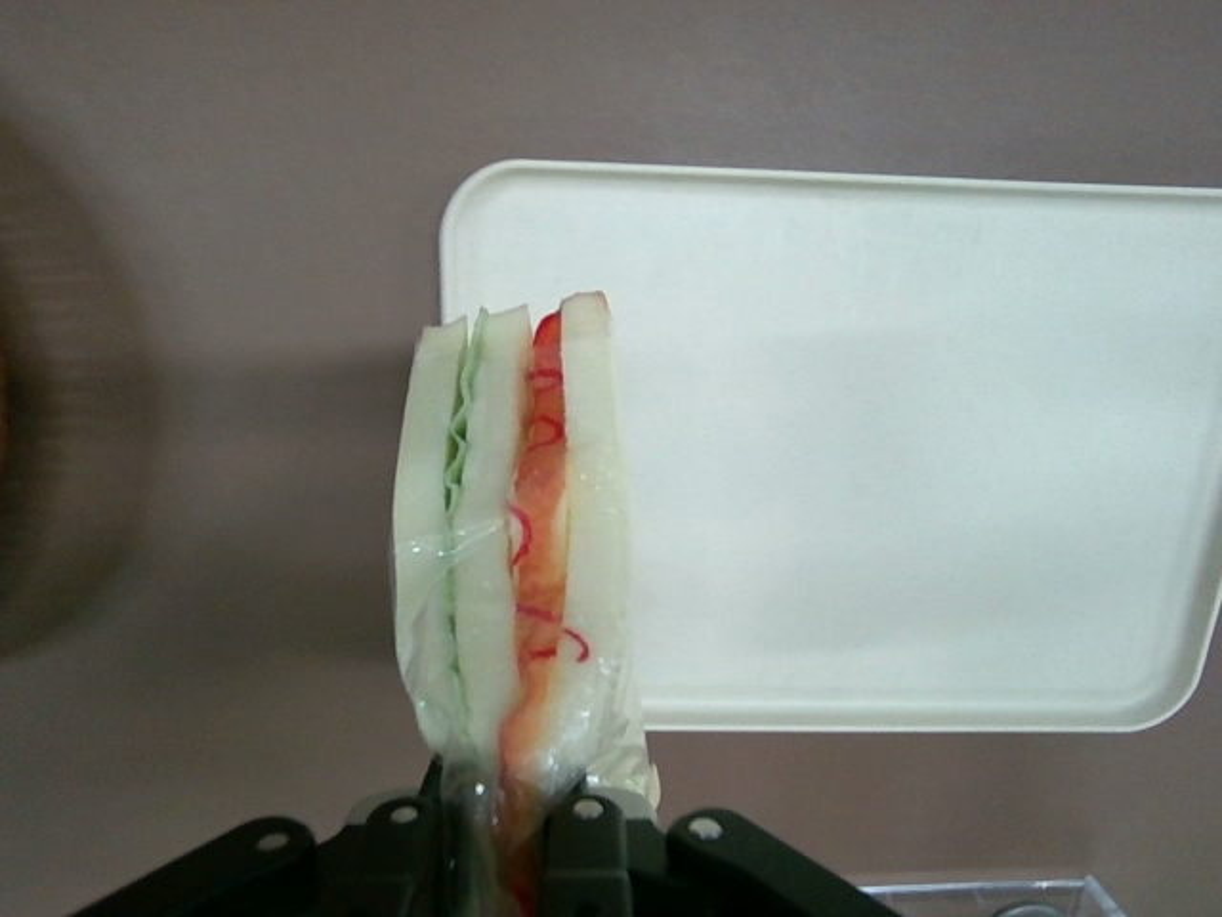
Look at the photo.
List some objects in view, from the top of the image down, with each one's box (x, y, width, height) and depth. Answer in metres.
- brown round basket: [0, 122, 155, 535]; 0.327 m
- white rectangular tray: [441, 160, 781, 570]; 0.347 m

